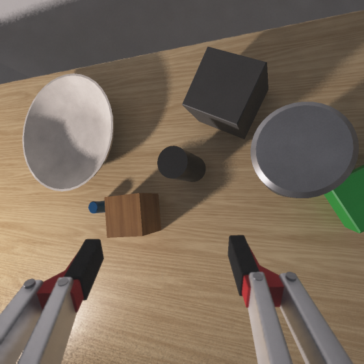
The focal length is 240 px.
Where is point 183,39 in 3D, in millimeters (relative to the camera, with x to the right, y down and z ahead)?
(6, -503, 851)

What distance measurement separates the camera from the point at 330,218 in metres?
0.257

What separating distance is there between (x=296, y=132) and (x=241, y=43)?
19.8 cm

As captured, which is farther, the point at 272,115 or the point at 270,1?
the point at 270,1

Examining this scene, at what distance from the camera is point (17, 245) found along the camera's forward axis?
0.423 m

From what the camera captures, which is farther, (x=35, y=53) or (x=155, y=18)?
(x=35, y=53)

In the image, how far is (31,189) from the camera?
1.374ft

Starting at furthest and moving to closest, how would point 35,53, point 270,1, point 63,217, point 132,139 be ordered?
point 35,53 → point 270,1 → point 63,217 → point 132,139

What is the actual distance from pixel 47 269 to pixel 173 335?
233 millimetres

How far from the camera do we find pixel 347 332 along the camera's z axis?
9.71 inches

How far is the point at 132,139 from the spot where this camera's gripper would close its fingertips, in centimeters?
23.9

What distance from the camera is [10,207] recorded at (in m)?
0.436

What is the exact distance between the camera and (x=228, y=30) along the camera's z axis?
79.8 cm

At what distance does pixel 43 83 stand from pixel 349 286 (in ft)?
1.739

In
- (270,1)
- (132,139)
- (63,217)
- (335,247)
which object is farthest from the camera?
(270,1)

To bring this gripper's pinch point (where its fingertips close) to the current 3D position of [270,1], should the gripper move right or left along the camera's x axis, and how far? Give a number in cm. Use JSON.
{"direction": "right", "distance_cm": 25.6}

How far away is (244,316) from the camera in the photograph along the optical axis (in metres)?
0.283

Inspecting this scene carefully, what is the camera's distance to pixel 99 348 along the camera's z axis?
0.352 metres

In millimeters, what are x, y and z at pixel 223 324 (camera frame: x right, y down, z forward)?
(51, 172, 291)

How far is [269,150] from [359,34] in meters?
0.207

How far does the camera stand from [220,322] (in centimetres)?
29.2

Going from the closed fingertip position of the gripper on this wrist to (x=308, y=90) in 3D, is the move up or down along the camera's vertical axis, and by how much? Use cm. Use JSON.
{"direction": "up", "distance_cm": 14.2}

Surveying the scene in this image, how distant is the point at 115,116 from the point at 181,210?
0.576 feet

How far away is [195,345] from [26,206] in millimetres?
352

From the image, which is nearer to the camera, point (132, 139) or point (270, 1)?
point (132, 139)

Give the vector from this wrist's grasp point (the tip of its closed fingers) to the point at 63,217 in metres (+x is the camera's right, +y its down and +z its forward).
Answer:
(-0.182, 0.018, 0.246)

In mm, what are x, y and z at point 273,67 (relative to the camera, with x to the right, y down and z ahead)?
(109, -135, 286)
